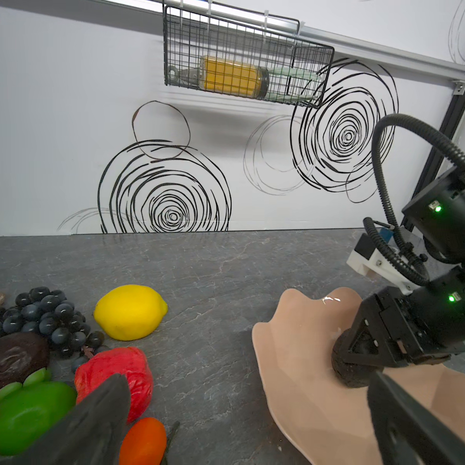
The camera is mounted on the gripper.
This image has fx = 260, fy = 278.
Input: State which side of the image the green fruit near (36, 405) should be moved toward to align with the gripper.
Output: right
Input: which vertical way in the frame should the gripper move to line up with the green fruit near (36, 405)?
Output: down
Input: Is the end effector's horizontal position to the left of the lemon? (yes/no)
Output: No
Input: quick one: in the image, would the green fruit near (36, 405) go down or up to get to the lemon?
Output: up
